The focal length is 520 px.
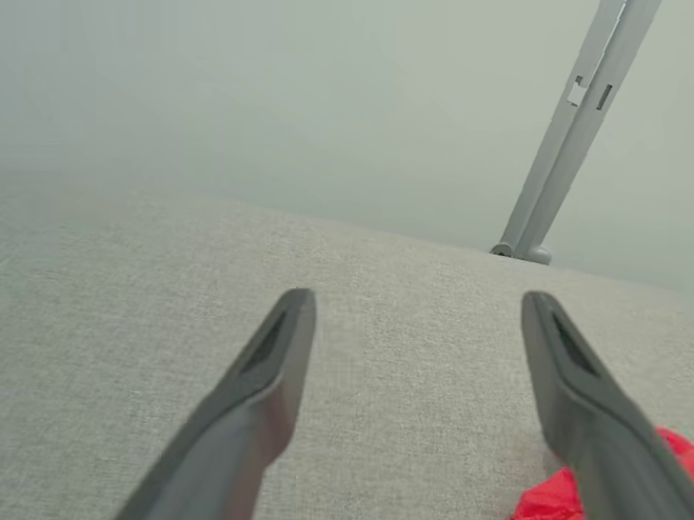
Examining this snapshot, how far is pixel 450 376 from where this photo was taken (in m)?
0.312

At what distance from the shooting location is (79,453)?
0.232 metres

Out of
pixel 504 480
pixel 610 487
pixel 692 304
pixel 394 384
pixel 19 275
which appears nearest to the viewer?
pixel 610 487

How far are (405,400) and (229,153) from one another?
546mm

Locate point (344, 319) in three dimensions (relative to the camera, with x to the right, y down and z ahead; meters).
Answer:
(-0.001, 0.039, 0.339)

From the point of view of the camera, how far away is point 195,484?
0.218ft

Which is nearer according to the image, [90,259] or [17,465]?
[17,465]

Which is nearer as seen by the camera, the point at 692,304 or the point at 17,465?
the point at 17,465

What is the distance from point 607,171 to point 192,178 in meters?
0.608

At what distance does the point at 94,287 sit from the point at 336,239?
0.616 feet

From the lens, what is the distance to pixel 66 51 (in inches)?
26.81

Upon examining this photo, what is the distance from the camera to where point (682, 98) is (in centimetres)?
66.9

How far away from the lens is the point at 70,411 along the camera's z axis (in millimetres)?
248

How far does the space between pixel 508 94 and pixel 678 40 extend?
0.230 meters

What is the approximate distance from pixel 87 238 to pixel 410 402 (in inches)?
9.71

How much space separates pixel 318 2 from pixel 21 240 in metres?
0.447

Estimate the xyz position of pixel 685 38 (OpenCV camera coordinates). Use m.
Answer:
(0.440, -0.291, 0.630)

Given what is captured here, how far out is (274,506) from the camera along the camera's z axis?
0.739 feet

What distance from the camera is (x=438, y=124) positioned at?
703mm

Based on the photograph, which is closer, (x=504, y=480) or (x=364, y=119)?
(x=504, y=480)

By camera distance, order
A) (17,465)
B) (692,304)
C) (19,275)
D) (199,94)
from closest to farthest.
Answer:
(17,465)
(19,275)
(692,304)
(199,94)

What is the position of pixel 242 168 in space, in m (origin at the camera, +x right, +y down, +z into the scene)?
(-0.146, -0.130, 0.753)

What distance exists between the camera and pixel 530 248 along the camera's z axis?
809 mm
